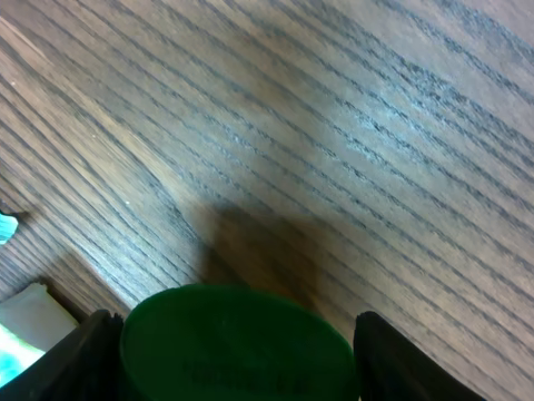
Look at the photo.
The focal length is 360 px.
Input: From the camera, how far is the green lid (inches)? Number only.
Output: 3.4
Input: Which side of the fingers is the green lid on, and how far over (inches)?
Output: 0.2 left
